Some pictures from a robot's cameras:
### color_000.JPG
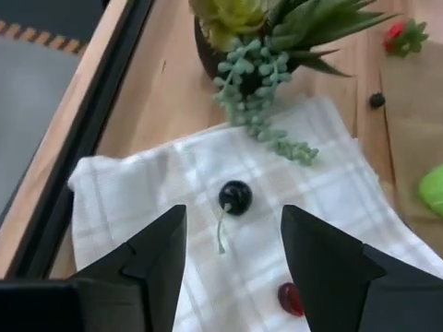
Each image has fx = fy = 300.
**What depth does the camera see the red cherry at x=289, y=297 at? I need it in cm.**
Its depth is about 19.9 cm.

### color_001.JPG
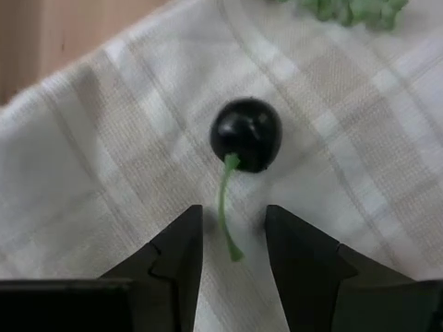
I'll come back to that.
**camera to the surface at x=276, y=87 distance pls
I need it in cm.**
Close to 11.5 cm.

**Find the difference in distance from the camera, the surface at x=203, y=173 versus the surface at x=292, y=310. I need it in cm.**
It's 2.9 cm farther away.

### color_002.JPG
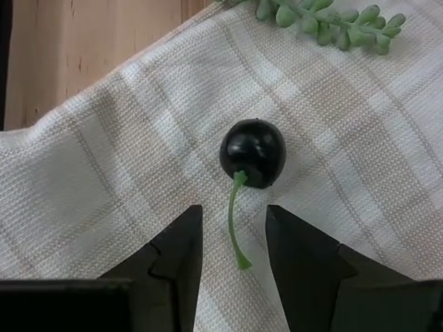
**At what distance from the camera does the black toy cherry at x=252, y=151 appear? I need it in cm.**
10.4 cm or so.

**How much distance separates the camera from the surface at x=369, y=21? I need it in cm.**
12.5 cm from the camera.

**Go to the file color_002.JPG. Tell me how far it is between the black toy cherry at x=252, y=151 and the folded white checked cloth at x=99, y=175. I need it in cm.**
Straight line: 6.0 cm.

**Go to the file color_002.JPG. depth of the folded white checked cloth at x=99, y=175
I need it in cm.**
The depth is 11.6 cm.

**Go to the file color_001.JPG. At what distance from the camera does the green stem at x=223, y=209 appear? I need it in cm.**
Roughly 10.6 cm from the viewpoint.

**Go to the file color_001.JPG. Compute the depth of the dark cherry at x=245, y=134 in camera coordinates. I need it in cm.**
Looks like 9.5 cm.

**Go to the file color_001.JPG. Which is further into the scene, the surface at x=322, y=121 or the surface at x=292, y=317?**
The surface at x=322, y=121, I'd say.

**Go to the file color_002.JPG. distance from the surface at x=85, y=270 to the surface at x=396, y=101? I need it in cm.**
About 14.0 cm.

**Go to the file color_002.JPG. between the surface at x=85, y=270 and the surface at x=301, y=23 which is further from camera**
The surface at x=301, y=23 is farther.

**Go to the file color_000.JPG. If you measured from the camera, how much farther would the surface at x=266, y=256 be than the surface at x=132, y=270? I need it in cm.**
The surface at x=266, y=256 is 15.5 cm farther back.

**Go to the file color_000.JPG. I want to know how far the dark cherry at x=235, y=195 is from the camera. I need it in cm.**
21.1 cm from the camera.

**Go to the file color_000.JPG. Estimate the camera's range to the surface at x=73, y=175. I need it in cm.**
20.0 cm or so.

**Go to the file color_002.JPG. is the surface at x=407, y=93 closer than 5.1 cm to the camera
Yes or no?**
no

